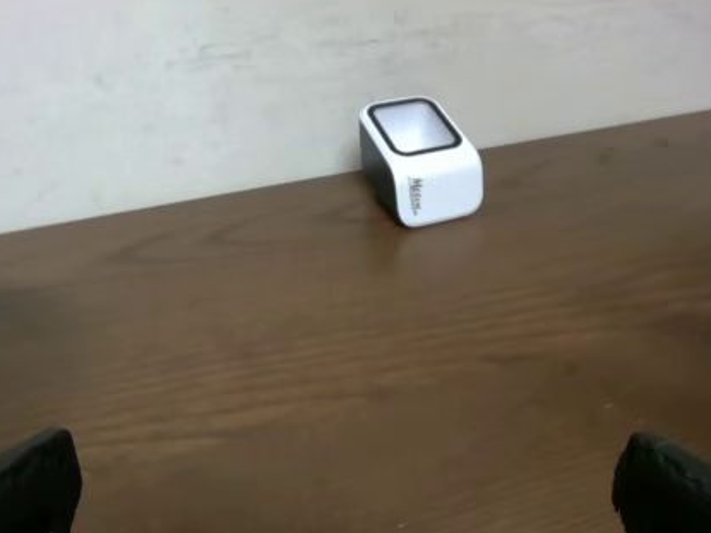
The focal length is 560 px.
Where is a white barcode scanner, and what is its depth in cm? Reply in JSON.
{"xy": [420, 160], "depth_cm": 49.5}
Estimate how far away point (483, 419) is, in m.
0.318
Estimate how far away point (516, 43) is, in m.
0.630
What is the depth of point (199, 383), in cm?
35.8
